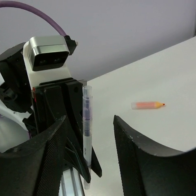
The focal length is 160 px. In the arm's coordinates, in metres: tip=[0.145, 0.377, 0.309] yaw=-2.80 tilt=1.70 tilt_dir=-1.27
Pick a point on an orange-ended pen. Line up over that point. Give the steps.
Orange-ended pen: pixel (147, 105)
Spot straight below the gripper: (92, 126)
Offset right in the image ≈ 0.114 m
Offset up in the image ≈ 0.265 m
Image right, in the arm's axes = (cos(yaw), sin(yaw)) = (cos(-2.80), sin(-2.80)) = (-0.942, -0.335)
Image up, in the arm's axes = (-sin(yaw), cos(yaw)) = (0.335, -0.942)
Move = offset right · image right + offset up · image up = 0.114 · (-0.942, -0.335) + 0.265 · (0.335, -0.942) = (-0.019, -0.288) m
New position = tip + move = (0.145, 0.377) + (-0.019, -0.288) = (0.126, 0.089) m
Length of the move = √((-0.019)² + (-0.288)²) = 0.289 m
Already lined up (within 0.02 m)? 0.289 ≥ 0.02, so no
